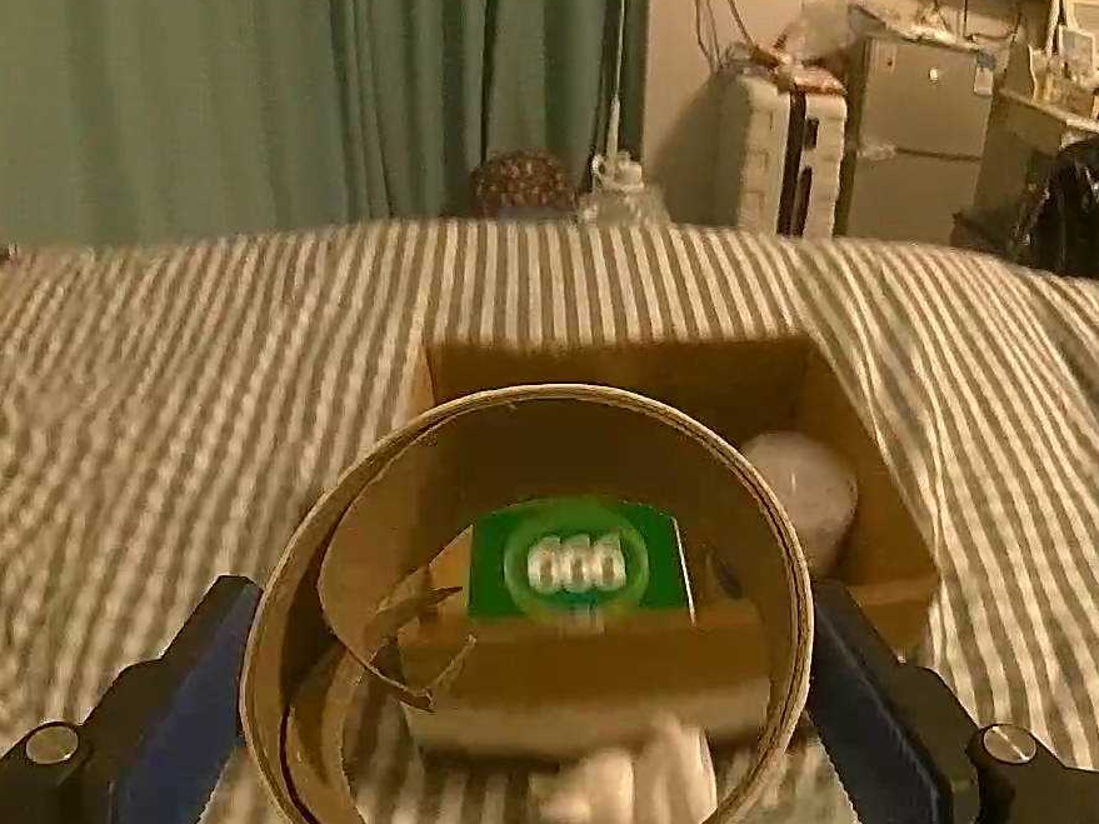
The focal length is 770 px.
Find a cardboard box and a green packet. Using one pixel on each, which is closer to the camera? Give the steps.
Cardboard box: at (533, 692), depth ≈ 27.1 cm
Green packet: at (560, 562), depth ≈ 31.8 cm
Depths: 27.1 < 31.8
Closer: cardboard box
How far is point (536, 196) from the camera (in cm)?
225.2
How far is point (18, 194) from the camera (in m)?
0.811
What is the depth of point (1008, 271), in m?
0.662
